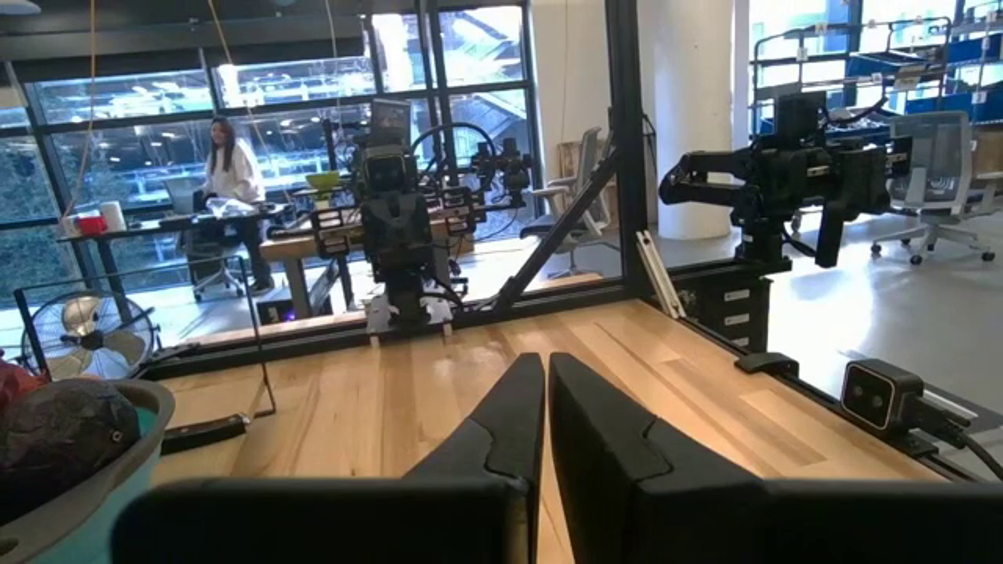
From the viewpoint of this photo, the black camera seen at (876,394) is 397 millimetres away.
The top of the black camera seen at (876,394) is 57 millimetres above the work surface.
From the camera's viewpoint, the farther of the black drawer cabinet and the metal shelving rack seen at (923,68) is the metal shelving rack.
